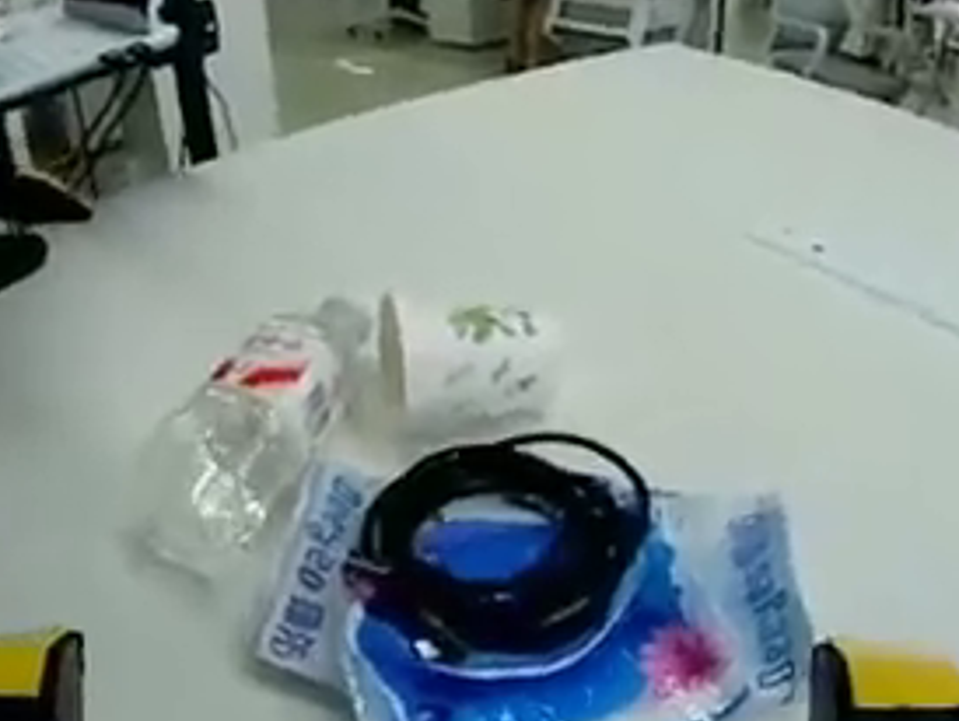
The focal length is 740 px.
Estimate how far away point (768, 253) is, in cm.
52.5
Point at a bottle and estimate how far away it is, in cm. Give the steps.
Location: (229, 453)
Endpoints: (207, 382), (303, 474)
Apparent span = sqrt((303 - 207)^2 + (474 - 382)^2) = 133 px
True span ≈ 5.9 cm
Distance from the camera = focal length * true span / apparent span = 740 * 5.9 / 133 = 32.8 cm
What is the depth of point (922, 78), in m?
2.581
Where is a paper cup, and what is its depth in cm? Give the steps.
Location: (460, 365)
Endpoints: (463, 425), (472, 306)
Apparent span = sqrt((472 - 463)^2 + (425 - 306)^2) = 119 px
True span ≈ 5.6 cm
Distance from the camera = focal length * true span / apparent span = 740 * 5.6 / 119 = 34.8 cm
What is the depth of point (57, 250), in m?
0.557
